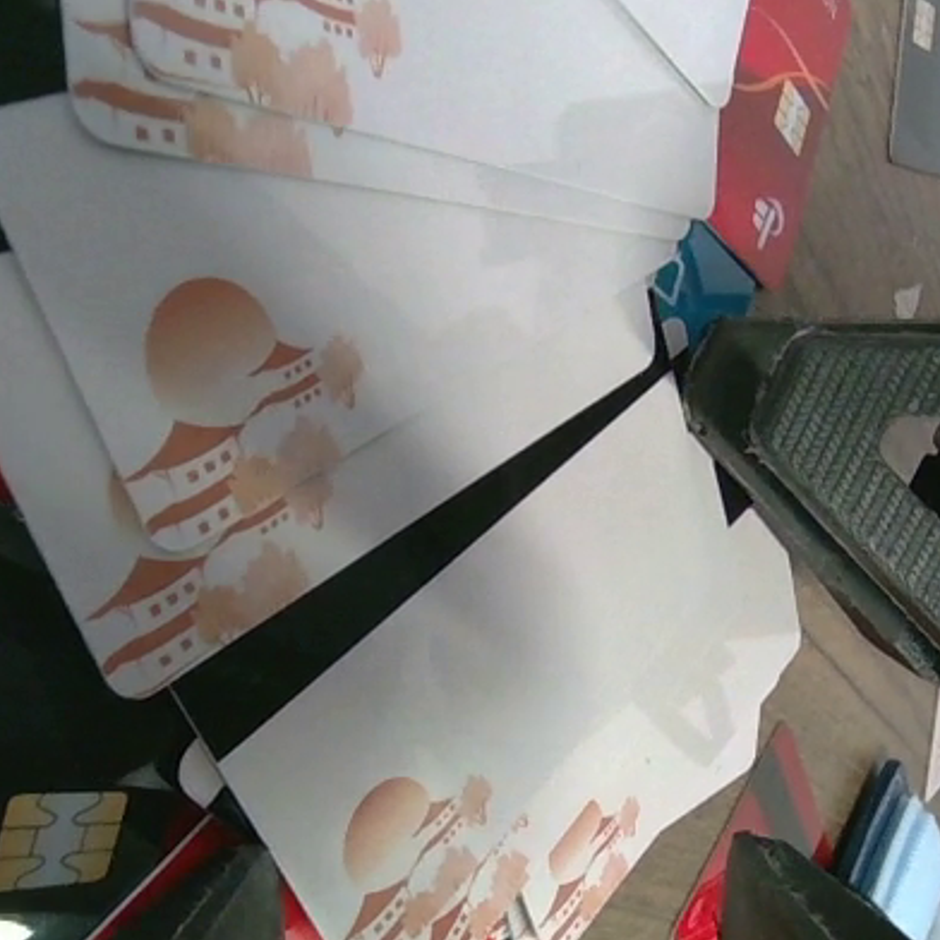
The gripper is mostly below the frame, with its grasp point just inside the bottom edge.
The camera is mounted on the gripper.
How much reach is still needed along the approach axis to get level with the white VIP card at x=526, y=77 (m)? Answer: 0.045 meters
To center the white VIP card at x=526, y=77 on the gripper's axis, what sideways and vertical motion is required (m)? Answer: right by 0.003 meters and up by 0.076 meters
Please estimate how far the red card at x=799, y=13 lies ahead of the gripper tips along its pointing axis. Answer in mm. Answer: 103 millimeters
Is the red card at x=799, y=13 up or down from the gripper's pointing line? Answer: up
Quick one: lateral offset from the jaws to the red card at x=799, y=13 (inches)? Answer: right by 1.9 inches
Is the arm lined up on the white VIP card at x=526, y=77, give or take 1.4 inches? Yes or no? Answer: no
